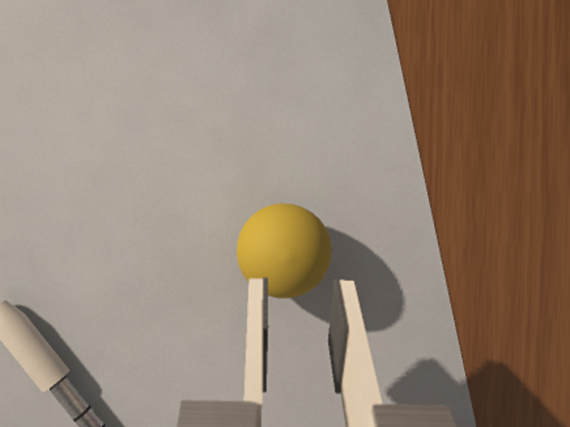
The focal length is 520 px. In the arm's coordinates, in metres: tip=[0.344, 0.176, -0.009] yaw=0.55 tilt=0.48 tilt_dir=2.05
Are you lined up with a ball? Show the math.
Ball: at (284, 250)
Spot straight below the gripper: (291, 294)
Gap right in the image ≈ -0.004 m
Gap up in the image ≈ 0.013 m
Image right, in the arm's axes = (cos(yaw), sin(yaw)) = (cos(0.55), sin(0.55)) = (0.853, 0.523)
Image up, in the arm's axes = (-sin(yaw), cos(yaw)) = (-0.523, 0.853)
Move = gap right × image right + gap up × image up = -0.004 × (0.853, 0.523) + 0.013 × (-0.523, 0.853) = (-0.010, 0.009) m
Goal = tip + move = (0.344, 0.176) + (-0.010, 0.009) = (0.334, 0.185) m
Length of the move = √((-0.010)² + 0.009²) = 0.013 m
Lined up (within 0.02 m)? 0.013 < 0.02, so yes
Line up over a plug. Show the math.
Plug: at (49, 372)
Spot straight below the gripper: (291, 294)
Gap right in the image ≈ -0.074 m
Gap up in the image ≈ -0.029 m
Image right, in the arm's axes = (cos(yaw), sin(yaw)) = (cos(0.55), sin(0.55)) = (0.853, 0.523)
Image up, in the arm's axes = (-sin(yaw), cos(yaw)) = (-0.523, 0.853)
Move = gap right × image right + gap up × image up = -0.074 × (0.853, 0.523) + (-0.029) × (-0.523, 0.853) = (-0.048, -0.063) m
Goal = tip + move = (0.344, 0.176) + (-0.048, -0.063) = (0.296, 0.113) m
Length of the move = √((-0.048)² + (-0.063)²) = 0.079 m
Lined up to begin with (within 0.02 m)? 0.079 ≥ 0.02, so no
